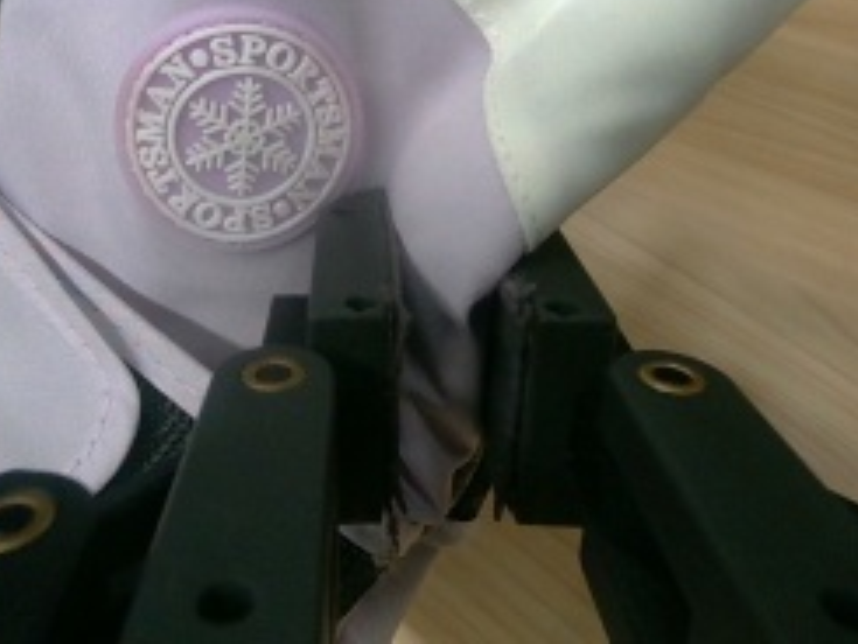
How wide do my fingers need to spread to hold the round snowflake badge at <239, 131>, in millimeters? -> 27mm
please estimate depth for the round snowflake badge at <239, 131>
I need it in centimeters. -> 9.4cm
